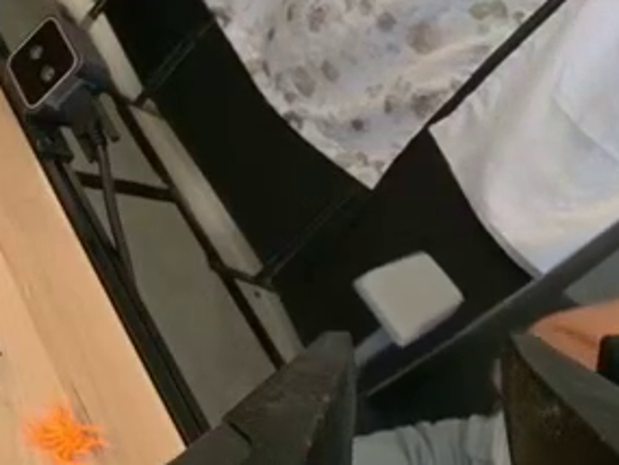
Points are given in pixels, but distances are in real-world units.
[INFO] distance between the point at (392,159) and the point at (563,142): 0.61 m
[INFO] viewer distance to the point at (450,211): 2.07 m
[INFO] depth of the point at (307,407): 0.08 m
[INFO] 3D dist the point at (444,129) to the point at (450,211): 0.24 m
[INFO] the point at (563,142) distance from viewpoint: 1.80 m
